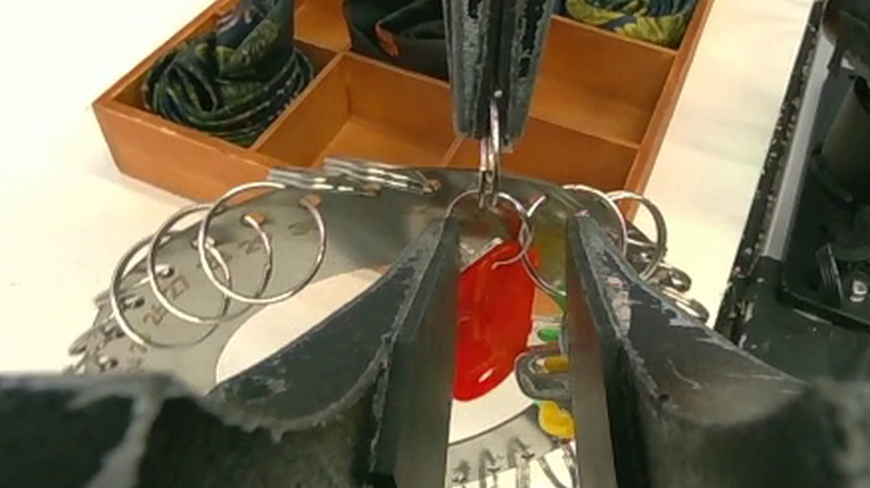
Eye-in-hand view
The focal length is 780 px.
Query: Would the tray at (604, 96) sit on the left once the photo is rotated through 180 degrees?
Result: yes
Query: Say someone nudges the tray at (604, 96) straight away from the middle of the picture. Would it slide left or right?
Result: right
